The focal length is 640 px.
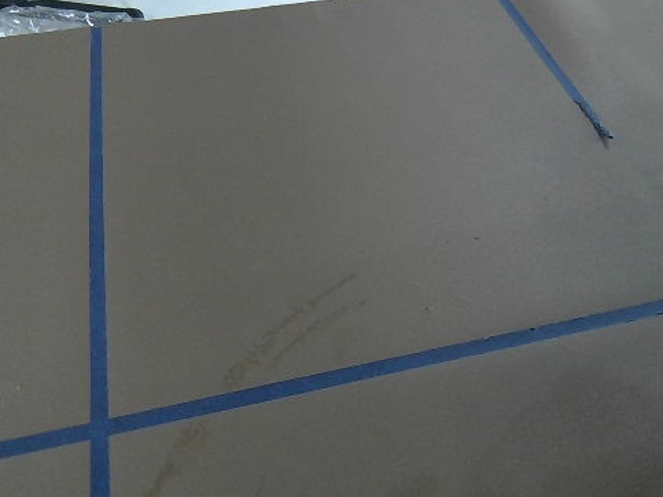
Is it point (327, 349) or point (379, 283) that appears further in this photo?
point (379, 283)

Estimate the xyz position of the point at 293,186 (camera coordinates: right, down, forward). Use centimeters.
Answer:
(-2.9, -4.7, 48.1)

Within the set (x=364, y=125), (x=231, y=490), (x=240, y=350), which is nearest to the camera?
(x=231, y=490)

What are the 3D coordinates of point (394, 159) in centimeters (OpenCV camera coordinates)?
(5.0, -7.0, 49.9)

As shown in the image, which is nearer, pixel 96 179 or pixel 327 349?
pixel 327 349

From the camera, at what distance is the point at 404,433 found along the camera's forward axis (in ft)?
1.203

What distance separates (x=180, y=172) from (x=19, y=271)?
0.431ft

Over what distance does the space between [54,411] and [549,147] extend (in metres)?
0.402

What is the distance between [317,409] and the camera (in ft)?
1.228

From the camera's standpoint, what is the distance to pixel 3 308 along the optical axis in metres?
0.413

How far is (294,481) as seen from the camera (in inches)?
13.78

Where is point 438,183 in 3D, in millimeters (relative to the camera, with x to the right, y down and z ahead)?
(82, -50, 484)

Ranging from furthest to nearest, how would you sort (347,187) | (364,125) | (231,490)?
1. (364,125)
2. (347,187)
3. (231,490)

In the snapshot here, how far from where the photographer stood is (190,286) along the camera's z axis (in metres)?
0.425

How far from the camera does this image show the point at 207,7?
2.647 feet

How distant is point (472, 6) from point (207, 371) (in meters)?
0.454

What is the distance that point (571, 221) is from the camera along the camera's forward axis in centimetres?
46.3

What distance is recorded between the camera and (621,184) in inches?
19.12

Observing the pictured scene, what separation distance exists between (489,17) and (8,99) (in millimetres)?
446

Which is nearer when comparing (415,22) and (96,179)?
(96,179)

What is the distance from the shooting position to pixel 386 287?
0.426 metres

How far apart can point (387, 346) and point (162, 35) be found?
1.237 ft

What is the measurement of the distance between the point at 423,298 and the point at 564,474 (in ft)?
0.435
